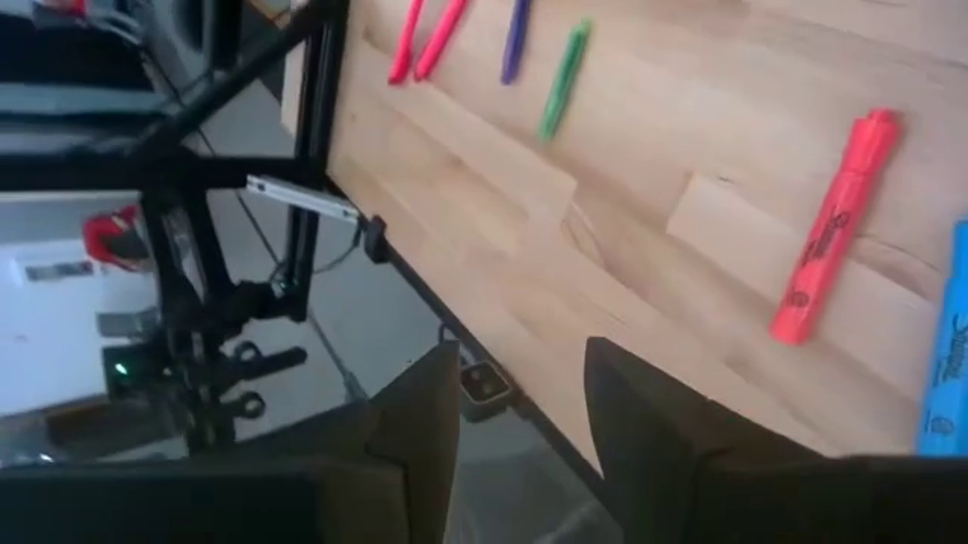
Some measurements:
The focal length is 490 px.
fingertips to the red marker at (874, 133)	22.3cm
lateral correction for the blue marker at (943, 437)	Right: 20.0cm
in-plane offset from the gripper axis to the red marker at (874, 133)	Right: 17.2cm / up: 3.8cm
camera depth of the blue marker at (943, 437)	22.1cm
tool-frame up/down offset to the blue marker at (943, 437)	Down: 9.1cm
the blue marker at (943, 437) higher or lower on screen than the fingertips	Lower
